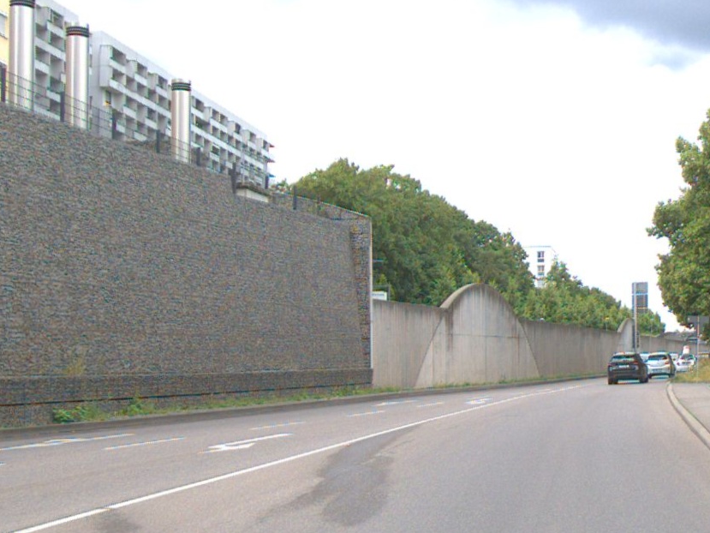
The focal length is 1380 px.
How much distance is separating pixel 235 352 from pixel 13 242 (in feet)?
35.8

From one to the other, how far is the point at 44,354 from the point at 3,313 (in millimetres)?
1577

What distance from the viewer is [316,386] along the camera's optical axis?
43.8 meters

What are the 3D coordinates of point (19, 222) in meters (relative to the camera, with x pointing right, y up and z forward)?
(-6.77, 0.83, 29.20)

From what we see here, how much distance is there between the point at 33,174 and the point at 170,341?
6.47 m

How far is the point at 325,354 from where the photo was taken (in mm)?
45671

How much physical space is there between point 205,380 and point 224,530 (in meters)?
24.5

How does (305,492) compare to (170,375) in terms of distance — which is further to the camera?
(170,375)

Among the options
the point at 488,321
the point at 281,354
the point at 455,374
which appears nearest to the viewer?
the point at 281,354

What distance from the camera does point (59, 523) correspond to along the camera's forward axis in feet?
40.0

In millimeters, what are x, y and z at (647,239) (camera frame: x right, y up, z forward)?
(15323, 1400, 71507)

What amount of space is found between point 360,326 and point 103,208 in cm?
1798

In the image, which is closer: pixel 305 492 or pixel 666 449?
pixel 305 492

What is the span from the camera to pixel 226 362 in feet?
125

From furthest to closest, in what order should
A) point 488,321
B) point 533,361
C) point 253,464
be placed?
1. point 533,361
2. point 488,321
3. point 253,464

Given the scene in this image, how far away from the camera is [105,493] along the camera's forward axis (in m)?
14.8

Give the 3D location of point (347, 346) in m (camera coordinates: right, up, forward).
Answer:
(-0.24, -2.65, 47.97)

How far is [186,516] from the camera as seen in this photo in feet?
41.7

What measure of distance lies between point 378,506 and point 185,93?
3185 cm

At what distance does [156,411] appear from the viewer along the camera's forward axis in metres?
32.6

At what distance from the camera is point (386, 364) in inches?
2015

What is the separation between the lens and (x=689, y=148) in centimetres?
7092

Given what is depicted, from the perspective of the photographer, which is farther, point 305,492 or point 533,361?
point 533,361
